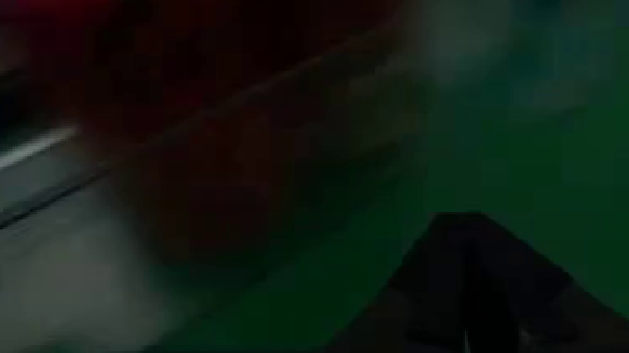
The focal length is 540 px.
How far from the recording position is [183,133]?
0.515 ft

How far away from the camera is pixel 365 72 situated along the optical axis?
0.180m

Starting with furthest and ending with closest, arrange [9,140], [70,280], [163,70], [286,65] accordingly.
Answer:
1. [9,140]
2. [70,280]
3. [286,65]
4. [163,70]

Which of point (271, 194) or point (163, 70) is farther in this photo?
point (271, 194)

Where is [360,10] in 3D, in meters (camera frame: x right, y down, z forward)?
(0.014, -0.051, 0.164)

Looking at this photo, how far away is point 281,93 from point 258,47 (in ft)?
0.059

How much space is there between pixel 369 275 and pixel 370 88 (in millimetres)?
67

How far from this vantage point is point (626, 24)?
280mm

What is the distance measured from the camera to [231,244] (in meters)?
0.199

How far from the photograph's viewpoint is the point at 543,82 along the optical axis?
0.257 meters

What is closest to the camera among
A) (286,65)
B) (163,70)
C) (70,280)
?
(163,70)

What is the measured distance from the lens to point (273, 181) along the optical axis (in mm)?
188

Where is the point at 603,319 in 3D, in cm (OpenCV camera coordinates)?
(3.4, 1.7, 5.9)

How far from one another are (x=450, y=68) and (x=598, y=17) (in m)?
0.103

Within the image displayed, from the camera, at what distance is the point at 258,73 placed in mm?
158

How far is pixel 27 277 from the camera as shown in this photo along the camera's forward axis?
0.218m

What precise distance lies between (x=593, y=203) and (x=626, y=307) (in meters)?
0.047

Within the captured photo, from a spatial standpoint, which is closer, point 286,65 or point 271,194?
point 286,65

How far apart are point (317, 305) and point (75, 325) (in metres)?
0.082

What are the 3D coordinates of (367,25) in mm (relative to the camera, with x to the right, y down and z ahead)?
(17, -48, 169)

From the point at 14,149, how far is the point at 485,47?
0.236 meters

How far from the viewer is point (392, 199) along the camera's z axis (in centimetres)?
22.0
